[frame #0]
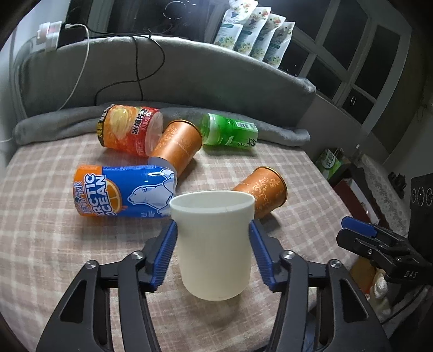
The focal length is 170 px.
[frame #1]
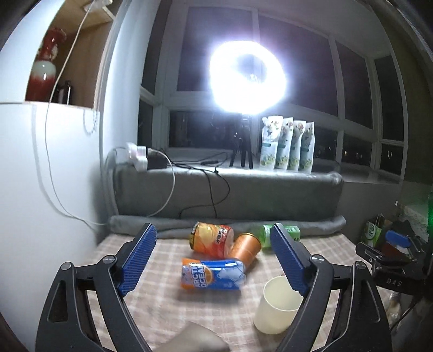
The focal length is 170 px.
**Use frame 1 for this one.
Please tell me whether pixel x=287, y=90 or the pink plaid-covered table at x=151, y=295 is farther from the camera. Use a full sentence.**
Of pixel x=287, y=90 and the pink plaid-covered table at x=151, y=295, the one with the larger depth is pixel x=287, y=90.

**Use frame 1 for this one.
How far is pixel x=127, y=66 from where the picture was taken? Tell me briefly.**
Pixel x=127, y=66 lies at roughly 49.6cm from the camera.

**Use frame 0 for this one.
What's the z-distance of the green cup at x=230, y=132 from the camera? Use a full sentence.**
Measured from the camera, the green cup at x=230, y=132 is 31.7cm away.

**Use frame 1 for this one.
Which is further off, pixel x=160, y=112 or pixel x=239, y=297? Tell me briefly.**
For pixel x=160, y=112 versus pixel x=239, y=297, the deeper object is pixel x=160, y=112.

